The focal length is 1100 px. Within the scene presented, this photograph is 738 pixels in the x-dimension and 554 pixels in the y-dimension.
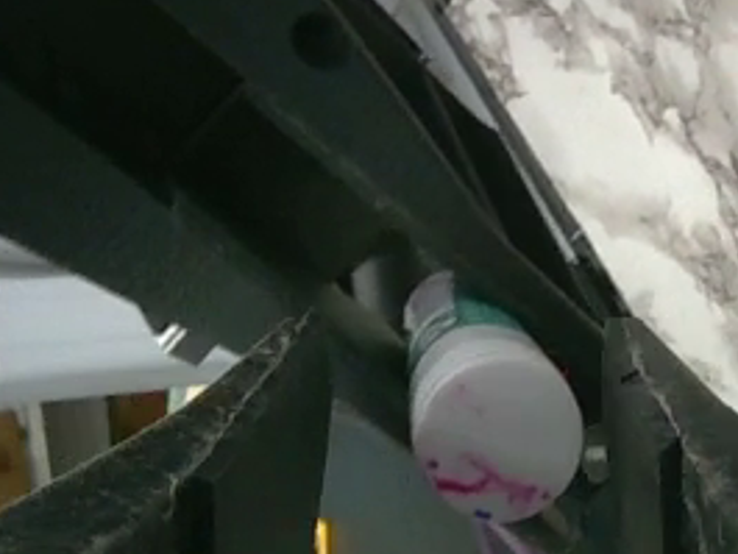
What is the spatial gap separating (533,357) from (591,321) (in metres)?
0.036

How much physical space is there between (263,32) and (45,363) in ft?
1.195

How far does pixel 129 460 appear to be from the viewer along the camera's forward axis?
98mm

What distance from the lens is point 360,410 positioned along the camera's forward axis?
0.573ft

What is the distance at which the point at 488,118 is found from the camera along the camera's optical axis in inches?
27.55

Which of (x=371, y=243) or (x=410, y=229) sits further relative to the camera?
(x=371, y=243)

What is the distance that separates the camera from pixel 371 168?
0.167 metres

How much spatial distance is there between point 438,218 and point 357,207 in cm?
3.2

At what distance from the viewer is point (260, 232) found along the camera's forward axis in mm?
198

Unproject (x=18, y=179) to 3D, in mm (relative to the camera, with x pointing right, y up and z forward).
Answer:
(-50, 14, 163)

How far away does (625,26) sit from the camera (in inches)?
22.88

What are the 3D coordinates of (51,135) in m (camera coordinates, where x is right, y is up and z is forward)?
(-0.045, 0.020, 0.161)

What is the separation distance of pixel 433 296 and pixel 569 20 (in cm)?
48.6

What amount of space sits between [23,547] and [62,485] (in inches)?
0.72

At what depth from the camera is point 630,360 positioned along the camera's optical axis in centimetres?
12.3

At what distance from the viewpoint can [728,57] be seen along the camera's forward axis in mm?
514

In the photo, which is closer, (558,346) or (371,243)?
(558,346)

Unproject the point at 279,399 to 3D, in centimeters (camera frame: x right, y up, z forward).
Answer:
(-0.9, -1.2, 11.6)

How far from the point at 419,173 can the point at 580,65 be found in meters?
0.474

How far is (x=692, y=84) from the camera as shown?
535 mm
